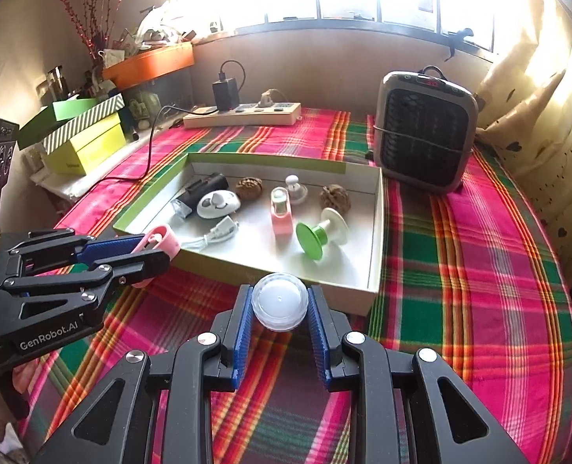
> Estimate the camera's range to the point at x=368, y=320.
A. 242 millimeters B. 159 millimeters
B.
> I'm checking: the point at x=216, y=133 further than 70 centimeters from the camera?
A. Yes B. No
B.
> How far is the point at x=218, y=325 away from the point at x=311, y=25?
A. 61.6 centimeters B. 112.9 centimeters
A.
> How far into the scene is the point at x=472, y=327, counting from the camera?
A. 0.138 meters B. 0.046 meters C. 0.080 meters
A.
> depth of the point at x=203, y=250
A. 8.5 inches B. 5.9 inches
A.
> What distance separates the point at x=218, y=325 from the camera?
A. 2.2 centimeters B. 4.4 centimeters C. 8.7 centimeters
C.
